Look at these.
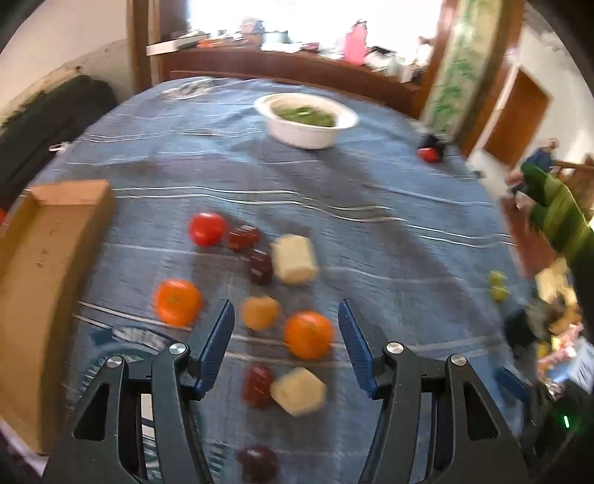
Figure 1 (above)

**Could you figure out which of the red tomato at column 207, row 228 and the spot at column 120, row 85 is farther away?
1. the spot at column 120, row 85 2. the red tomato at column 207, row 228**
1. the spot at column 120, row 85

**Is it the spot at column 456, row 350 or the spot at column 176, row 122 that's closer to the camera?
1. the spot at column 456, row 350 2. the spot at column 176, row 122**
1. the spot at column 456, row 350

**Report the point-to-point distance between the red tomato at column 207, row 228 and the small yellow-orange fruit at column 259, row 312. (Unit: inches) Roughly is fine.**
4 in

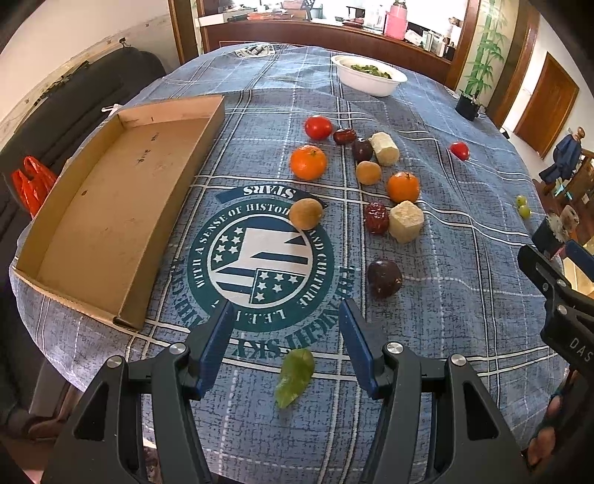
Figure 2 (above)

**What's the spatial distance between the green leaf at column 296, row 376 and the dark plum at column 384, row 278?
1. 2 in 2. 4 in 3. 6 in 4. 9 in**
2. 4 in

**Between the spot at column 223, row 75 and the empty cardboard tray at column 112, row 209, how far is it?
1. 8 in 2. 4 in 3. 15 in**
3. 15 in

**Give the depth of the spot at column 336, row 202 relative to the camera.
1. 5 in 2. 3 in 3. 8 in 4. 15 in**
3. 8 in

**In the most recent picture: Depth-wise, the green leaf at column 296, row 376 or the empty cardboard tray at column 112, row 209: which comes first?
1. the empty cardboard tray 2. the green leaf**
2. the green leaf

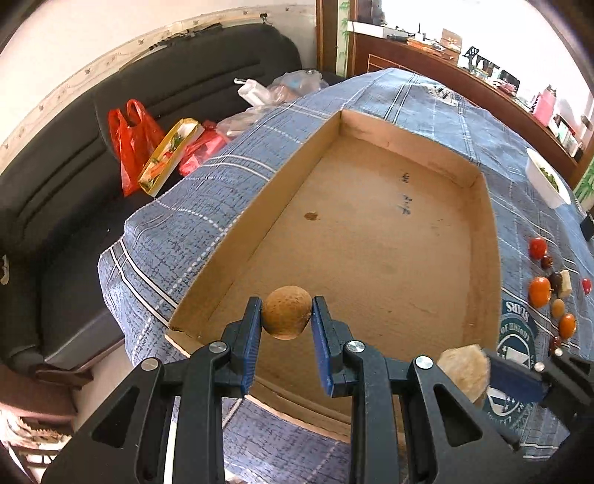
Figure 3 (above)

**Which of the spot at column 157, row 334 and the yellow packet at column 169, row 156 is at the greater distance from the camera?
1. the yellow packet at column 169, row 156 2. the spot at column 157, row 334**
1. the yellow packet at column 169, row 156

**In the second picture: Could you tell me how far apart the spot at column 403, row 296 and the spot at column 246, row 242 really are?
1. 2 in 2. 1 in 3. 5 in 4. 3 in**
3. 5 in

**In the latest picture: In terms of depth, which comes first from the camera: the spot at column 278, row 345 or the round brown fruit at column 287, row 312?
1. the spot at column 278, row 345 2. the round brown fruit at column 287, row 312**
2. the round brown fruit at column 287, row 312

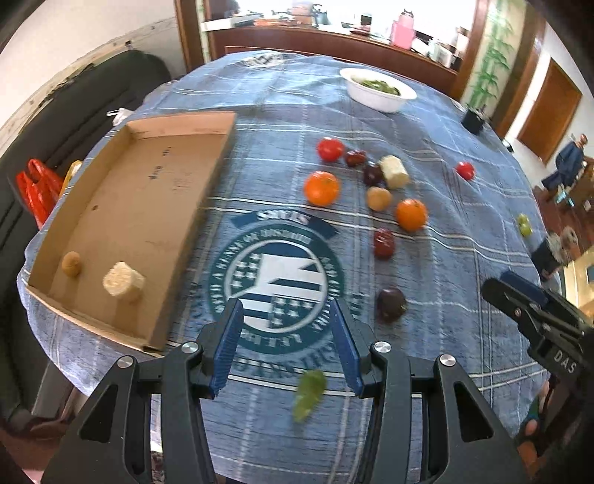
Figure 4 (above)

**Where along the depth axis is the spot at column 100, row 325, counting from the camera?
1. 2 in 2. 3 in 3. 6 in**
3. 6 in

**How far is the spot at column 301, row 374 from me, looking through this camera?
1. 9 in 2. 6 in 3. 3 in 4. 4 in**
2. 6 in

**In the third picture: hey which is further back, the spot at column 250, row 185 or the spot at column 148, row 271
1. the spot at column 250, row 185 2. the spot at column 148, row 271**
1. the spot at column 250, row 185

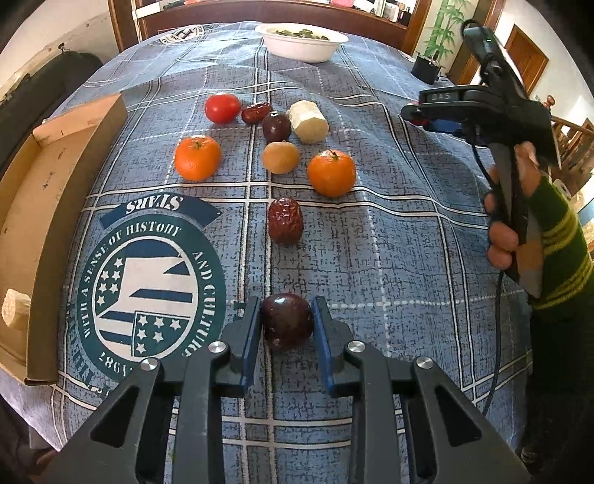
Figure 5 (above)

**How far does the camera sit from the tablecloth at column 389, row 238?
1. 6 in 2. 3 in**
1. 6 in

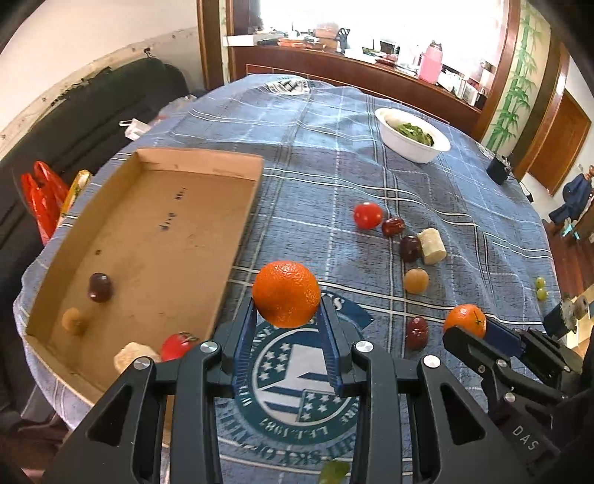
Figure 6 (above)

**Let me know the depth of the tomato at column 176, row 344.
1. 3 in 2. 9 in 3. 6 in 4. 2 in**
3. 6 in

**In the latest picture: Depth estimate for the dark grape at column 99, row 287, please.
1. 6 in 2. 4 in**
1. 6 in

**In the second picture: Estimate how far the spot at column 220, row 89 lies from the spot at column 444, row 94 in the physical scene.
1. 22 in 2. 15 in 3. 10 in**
1. 22 in

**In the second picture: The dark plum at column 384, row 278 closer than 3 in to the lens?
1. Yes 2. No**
2. No

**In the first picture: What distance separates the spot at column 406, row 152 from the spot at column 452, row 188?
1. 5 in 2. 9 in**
1. 5 in

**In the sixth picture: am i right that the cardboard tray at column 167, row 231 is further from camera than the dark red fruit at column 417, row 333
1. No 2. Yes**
2. Yes

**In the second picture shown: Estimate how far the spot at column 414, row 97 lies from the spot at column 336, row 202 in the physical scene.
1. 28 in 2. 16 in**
2. 16 in

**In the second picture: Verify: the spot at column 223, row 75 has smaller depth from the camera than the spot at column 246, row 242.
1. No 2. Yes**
1. No

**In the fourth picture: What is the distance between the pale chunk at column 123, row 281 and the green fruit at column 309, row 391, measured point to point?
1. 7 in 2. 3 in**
1. 7 in

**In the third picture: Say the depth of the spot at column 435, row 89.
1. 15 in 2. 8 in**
1. 15 in

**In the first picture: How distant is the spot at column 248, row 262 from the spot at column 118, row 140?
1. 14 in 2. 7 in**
1. 14 in

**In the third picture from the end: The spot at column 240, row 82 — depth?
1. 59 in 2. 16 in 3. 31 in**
2. 16 in

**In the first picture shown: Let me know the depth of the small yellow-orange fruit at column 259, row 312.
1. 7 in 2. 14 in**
1. 7 in

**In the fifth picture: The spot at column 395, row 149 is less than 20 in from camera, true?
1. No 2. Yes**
2. Yes

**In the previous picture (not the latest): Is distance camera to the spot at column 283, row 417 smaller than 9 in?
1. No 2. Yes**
2. Yes

